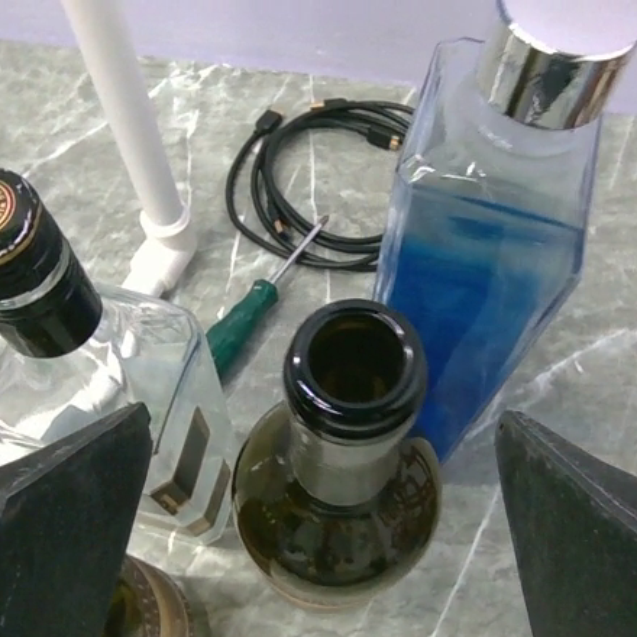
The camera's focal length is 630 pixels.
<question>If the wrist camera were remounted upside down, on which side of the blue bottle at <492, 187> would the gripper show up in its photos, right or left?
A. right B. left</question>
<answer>A</answer>
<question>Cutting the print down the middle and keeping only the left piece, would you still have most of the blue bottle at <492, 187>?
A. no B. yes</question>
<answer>A</answer>
